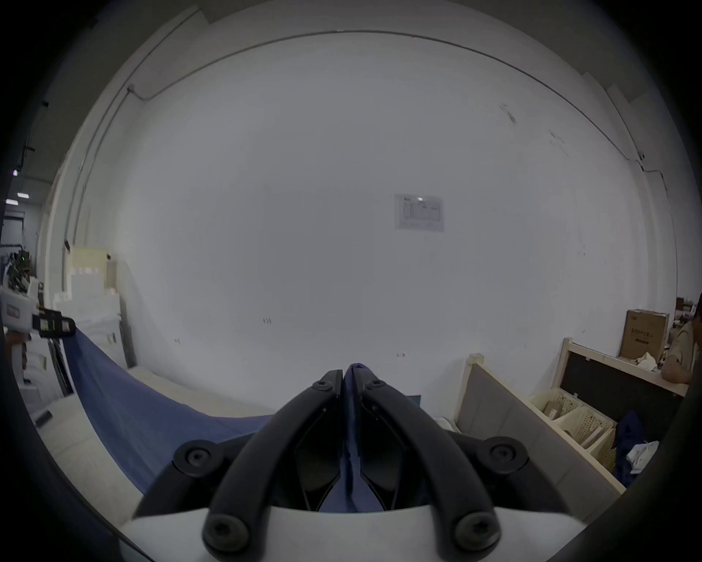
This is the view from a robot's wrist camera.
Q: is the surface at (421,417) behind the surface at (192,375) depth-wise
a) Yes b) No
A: b)
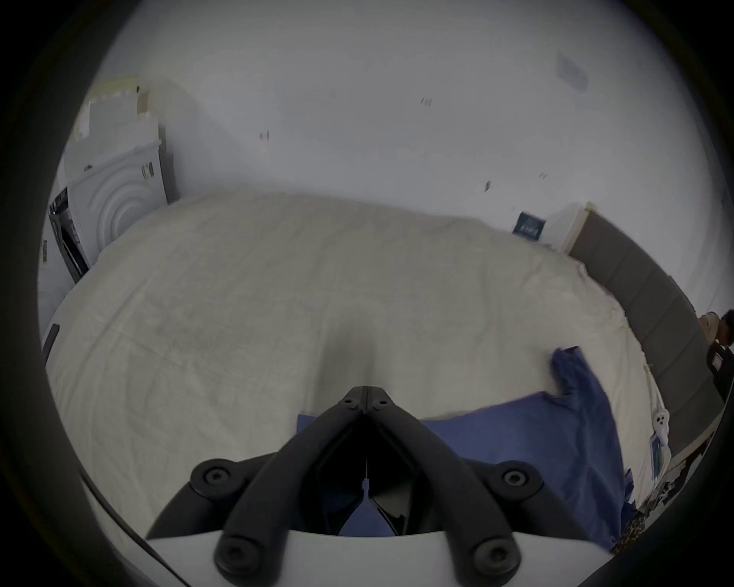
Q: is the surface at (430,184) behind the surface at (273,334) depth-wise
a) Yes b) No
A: a)
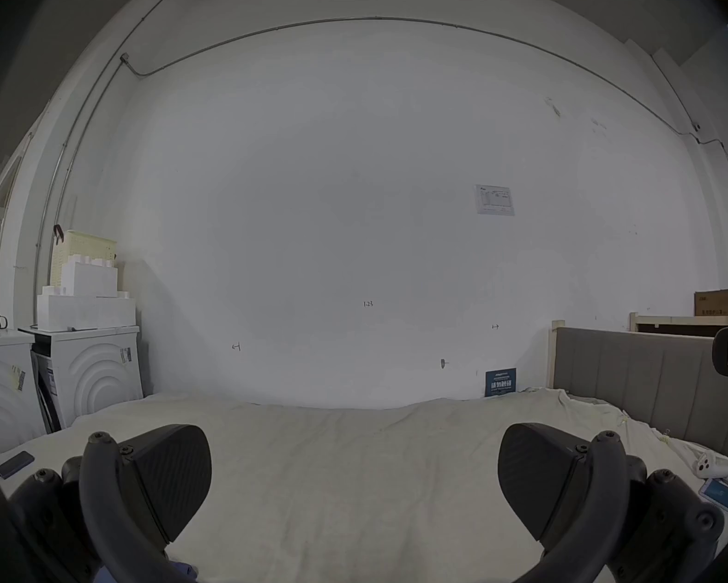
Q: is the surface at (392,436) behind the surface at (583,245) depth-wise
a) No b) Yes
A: a)
